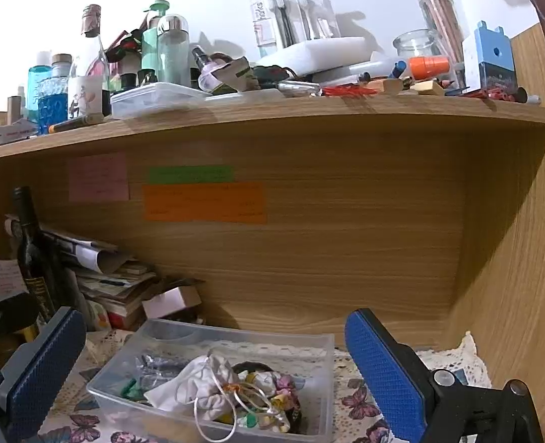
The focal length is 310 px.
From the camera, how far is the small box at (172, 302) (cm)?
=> 44.4 centimeters
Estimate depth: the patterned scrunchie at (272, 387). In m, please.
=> 0.293 meters
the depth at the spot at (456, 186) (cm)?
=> 41.5 centimeters
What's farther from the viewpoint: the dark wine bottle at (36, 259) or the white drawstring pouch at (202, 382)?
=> The dark wine bottle
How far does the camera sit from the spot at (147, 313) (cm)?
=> 44.6 centimeters
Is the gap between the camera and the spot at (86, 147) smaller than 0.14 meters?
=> No
